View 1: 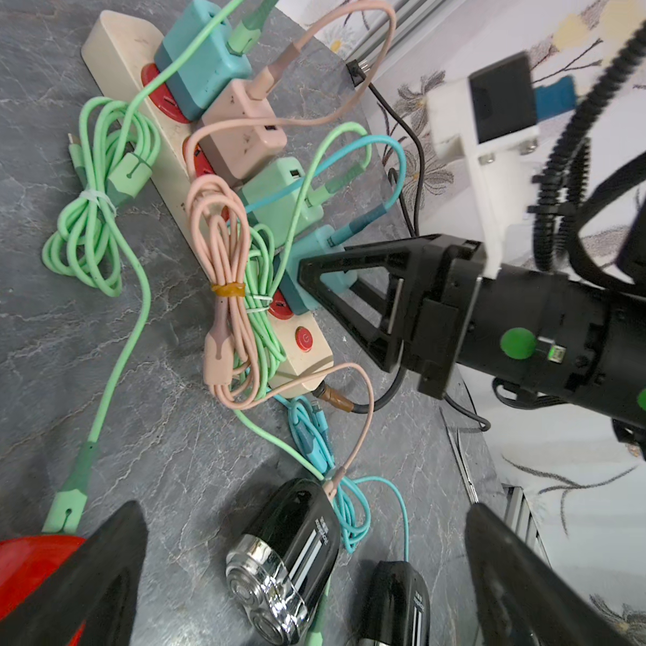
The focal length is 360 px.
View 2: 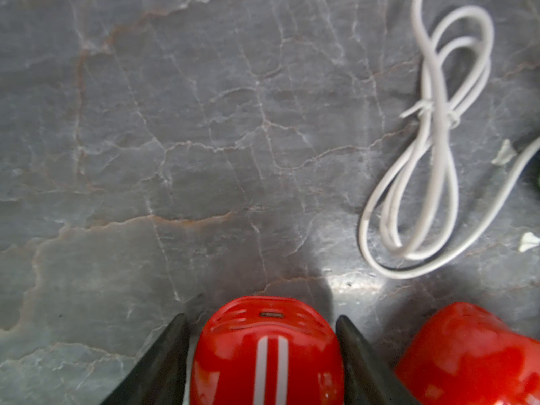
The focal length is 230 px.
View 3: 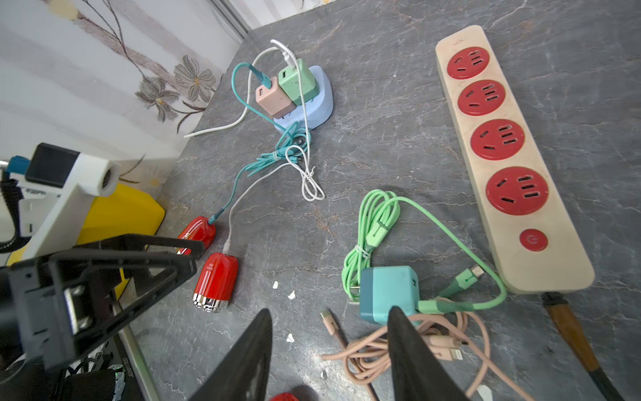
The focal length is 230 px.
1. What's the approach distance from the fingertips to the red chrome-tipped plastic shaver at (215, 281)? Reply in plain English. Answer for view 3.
The red chrome-tipped plastic shaver at (215, 281) is 0.158 metres ahead.
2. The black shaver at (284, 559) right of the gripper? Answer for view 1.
No
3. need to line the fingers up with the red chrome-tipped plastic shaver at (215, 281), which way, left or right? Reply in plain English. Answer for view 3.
I'm going with left.
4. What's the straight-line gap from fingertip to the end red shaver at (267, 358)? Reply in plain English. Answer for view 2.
About 0.026 metres from the end red shaver at (267, 358).
